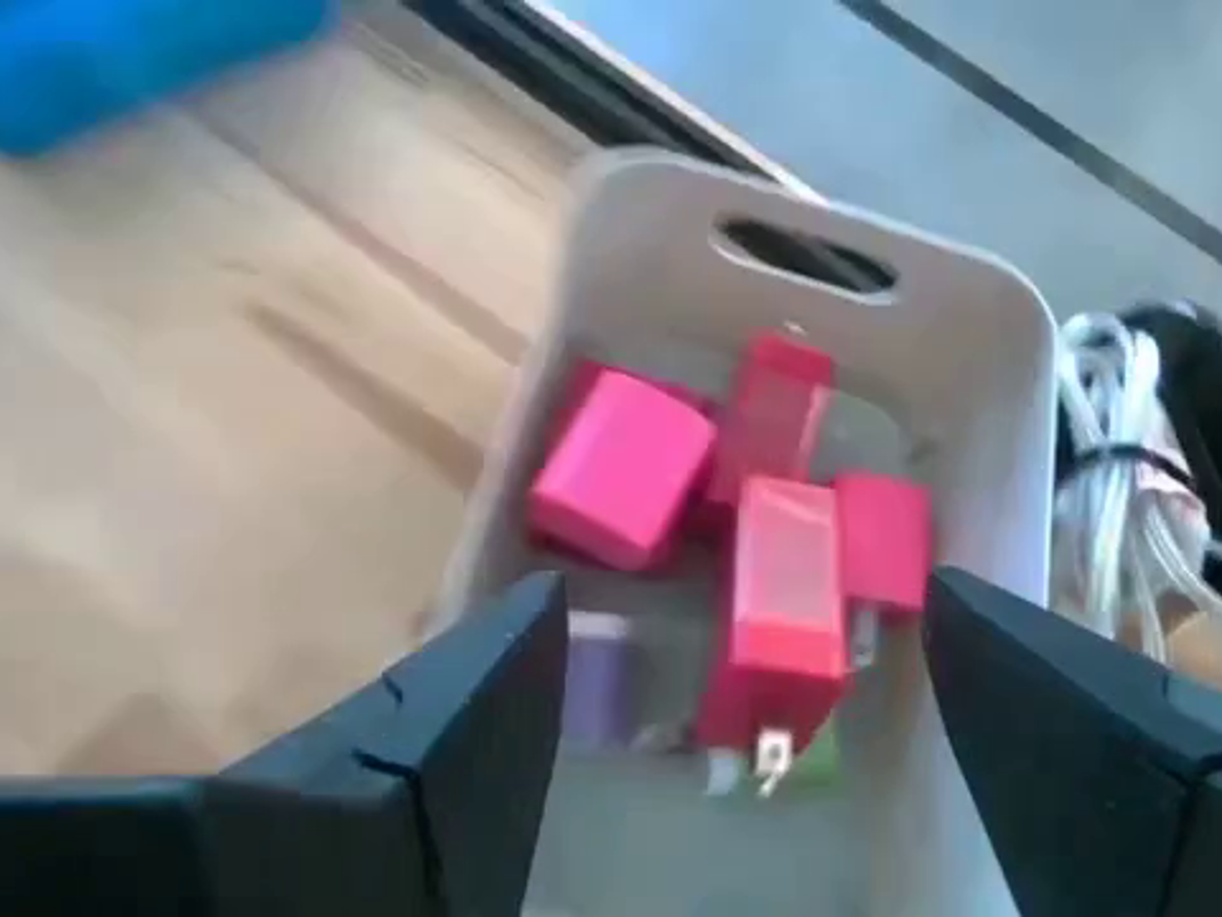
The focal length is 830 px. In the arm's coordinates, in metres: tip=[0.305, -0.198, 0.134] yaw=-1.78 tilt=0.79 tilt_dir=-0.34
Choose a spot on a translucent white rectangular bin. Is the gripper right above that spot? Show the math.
Translucent white rectangular bin: pixel (973, 322)
Going straight down, the gripper lands at: (662, 721)
Offset right in the picture ≈ 0.085 m
Offset up in the picture ≈ 0.106 m
Picture right, in the arm's axes = (cos(yaw), sin(yaw)) = (cos(-1.78), sin(-1.78)) = (-0.208, -0.978)
Picture up, in the arm's axes = (-sin(yaw), cos(yaw)) = (0.978, -0.208)
Move = offset right × picture right + offset up × picture up = 0.085 × (-0.208, -0.978) + 0.106 × (0.978, -0.208) = (0.086, -0.105) m
Goal = tip + move = (0.305, -0.198) + (0.086, -0.105) = (0.391, -0.303) m
Length of the move = √(0.086² + (-0.105)²) = 0.136 m
Lined up (within 0.02 m)? 0.136 ≥ 0.02, so no
